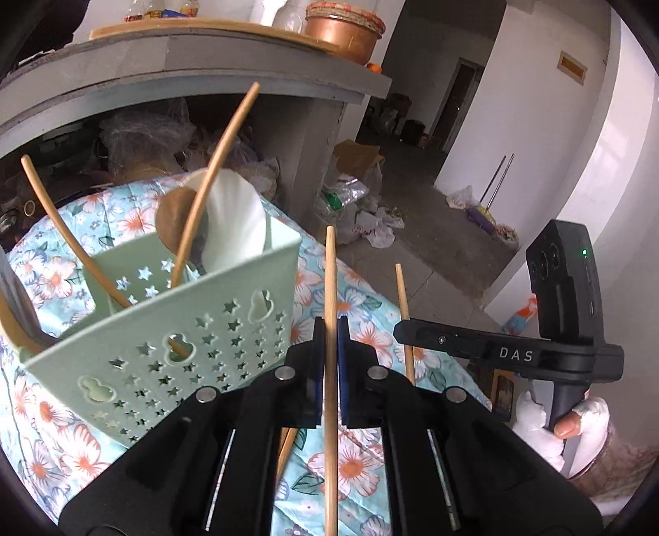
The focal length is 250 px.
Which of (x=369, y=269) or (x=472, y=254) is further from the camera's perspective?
(x=472, y=254)

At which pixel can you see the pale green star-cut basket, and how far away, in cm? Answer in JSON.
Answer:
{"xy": [181, 342], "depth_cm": 11.7}

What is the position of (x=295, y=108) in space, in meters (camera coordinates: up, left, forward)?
(0.401, 0.092, 0.569)

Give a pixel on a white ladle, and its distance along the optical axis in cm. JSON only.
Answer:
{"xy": [234, 222], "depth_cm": 16.8}

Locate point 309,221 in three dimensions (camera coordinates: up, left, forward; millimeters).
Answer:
(144, 74, 877)

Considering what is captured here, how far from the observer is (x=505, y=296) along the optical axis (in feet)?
3.49

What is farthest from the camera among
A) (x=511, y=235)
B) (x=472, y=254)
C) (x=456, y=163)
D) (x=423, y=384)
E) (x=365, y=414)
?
(x=456, y=163)

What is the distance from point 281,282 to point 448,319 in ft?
3.62

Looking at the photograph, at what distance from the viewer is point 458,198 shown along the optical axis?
2278mm

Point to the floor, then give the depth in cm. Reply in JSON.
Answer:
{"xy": [427, 249], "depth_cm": 147.4}

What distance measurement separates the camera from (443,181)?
8.054ft

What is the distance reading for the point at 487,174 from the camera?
2053 mm

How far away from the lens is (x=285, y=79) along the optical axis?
1.296ft

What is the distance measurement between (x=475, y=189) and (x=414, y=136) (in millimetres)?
2400

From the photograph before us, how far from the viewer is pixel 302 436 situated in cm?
18.5

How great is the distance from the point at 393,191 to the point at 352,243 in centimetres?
99.9

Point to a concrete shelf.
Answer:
(197,62)

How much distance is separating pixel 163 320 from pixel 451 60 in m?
5.18

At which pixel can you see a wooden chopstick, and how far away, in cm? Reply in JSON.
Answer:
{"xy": [330, 280], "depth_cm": 13.1}

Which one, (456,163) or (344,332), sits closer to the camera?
(344,332)

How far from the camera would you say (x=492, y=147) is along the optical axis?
191.7 centimetres

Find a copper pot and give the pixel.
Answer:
(344,29)

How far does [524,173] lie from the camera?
176.6cm
